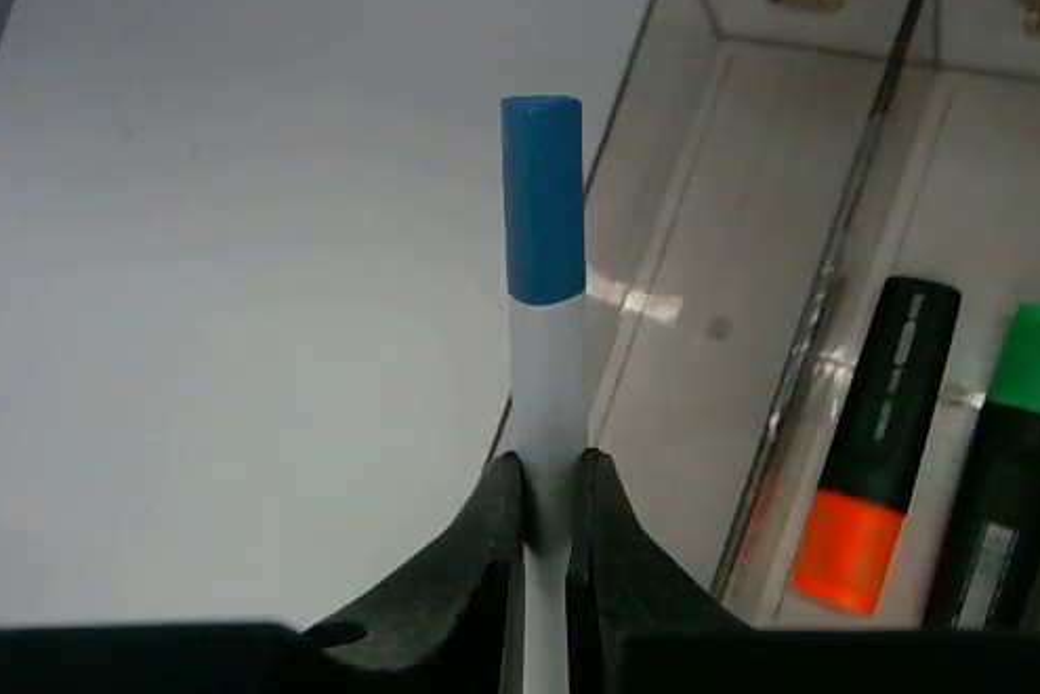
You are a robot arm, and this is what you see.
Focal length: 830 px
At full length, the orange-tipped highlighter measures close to 10 cm.
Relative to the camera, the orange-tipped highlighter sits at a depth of 25 cm.
